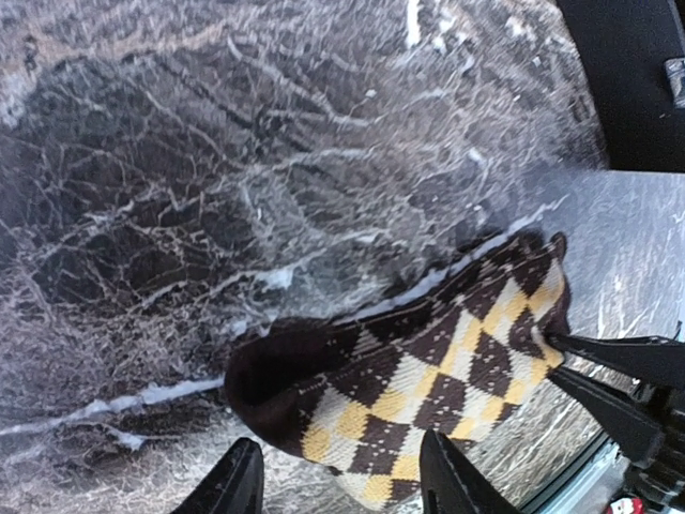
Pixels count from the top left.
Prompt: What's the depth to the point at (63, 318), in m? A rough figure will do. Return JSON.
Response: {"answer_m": 0.08}

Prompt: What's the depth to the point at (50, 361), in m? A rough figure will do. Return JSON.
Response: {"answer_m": 0.08}

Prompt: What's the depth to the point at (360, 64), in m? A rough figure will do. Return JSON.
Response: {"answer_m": 0.11}

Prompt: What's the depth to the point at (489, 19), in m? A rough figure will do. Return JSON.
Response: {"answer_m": 0.14}

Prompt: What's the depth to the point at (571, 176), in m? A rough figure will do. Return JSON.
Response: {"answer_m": 0.18}

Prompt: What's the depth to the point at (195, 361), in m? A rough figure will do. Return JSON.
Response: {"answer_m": 0.10}

